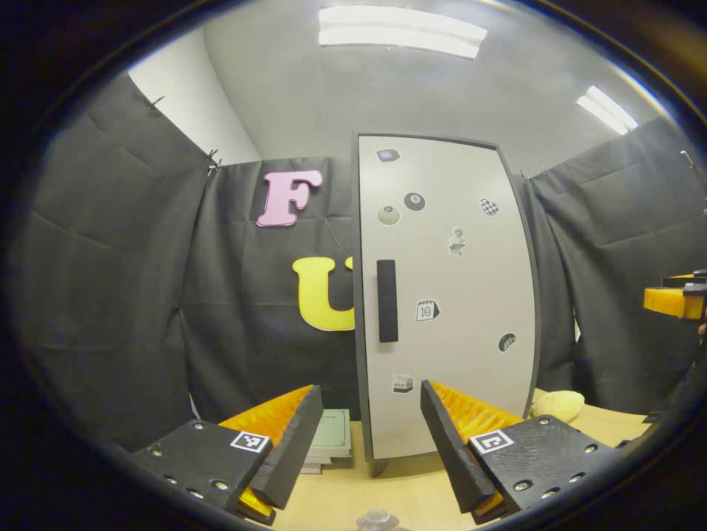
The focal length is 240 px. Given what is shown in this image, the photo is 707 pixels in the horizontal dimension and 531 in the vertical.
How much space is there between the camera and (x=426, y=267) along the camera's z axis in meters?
0.421

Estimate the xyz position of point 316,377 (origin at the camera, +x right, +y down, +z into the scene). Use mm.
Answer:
(-160, 518, 854)

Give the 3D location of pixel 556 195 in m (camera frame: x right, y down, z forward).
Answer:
(1.148, -0.471, 0.915)

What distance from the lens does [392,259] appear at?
42.5 cm

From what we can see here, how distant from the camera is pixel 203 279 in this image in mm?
883

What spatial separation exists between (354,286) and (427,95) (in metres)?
2.194

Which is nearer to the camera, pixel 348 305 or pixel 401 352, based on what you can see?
pixel 401 352

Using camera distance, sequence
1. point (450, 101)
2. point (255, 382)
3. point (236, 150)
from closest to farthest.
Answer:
1. point (255, 382)
2. point (450, 101)
3. point (236, 150)

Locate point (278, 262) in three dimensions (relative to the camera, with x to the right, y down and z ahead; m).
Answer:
(-0.318, -0.016, 0.964)

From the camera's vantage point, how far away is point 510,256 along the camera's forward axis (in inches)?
16.45

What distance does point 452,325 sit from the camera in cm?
39.8

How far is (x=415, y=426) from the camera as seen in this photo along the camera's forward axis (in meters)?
0.355

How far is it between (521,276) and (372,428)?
1.558 feet

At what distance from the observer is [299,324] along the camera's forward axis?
899mm

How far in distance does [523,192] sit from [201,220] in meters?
1.766

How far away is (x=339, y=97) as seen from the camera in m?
1.661

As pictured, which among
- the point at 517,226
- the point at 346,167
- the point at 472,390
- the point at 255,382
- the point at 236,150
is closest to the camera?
the point at 472,390

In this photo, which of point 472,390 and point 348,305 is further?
point 348,305

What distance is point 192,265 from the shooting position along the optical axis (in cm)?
88.8

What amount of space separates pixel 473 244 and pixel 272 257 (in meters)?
0.801

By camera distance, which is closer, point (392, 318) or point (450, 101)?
point (392, 318)

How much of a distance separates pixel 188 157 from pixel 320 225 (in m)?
0.822

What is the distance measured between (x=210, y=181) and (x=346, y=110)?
5.290 ft
